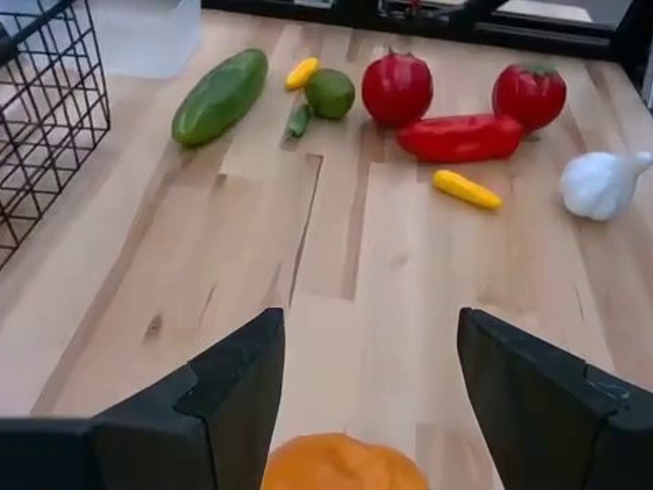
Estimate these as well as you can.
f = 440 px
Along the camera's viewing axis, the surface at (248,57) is 17.9 in out.
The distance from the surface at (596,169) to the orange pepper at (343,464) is 12.5 in.
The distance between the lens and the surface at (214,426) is 2.4 in.
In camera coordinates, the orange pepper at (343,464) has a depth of 7.6 in.
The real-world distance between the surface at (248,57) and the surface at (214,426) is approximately 17.9 in.
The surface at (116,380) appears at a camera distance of 10.4 in.
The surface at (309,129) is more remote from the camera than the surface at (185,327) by 5.9 in.
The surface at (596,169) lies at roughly 14.2 in from the camera.
